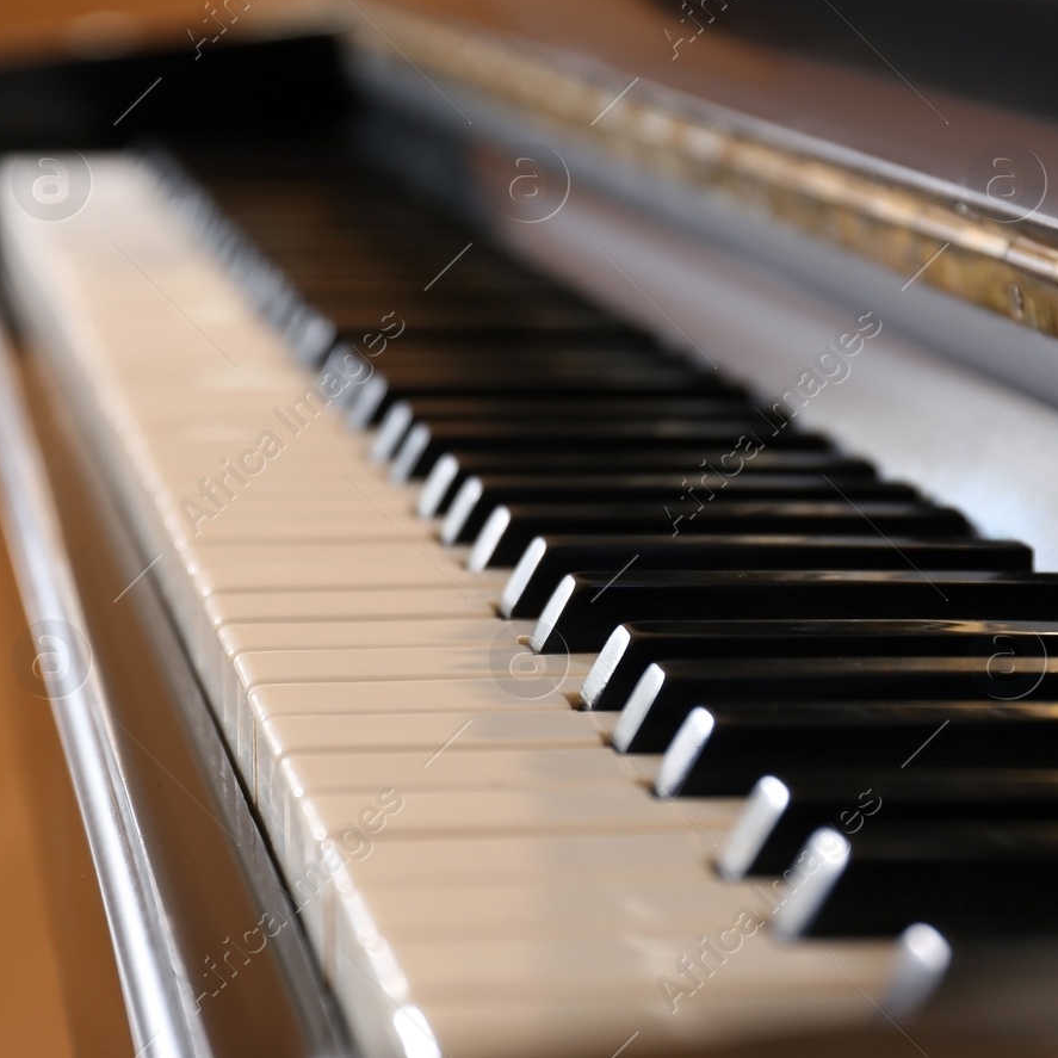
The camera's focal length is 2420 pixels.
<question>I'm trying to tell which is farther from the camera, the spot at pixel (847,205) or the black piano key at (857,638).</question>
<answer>the spot at pixel (847,205)</answer>
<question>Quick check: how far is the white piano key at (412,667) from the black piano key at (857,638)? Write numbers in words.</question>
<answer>seven centimetres</answer>
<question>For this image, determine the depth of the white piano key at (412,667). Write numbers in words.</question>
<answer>thirty-seven centimetres</answer>
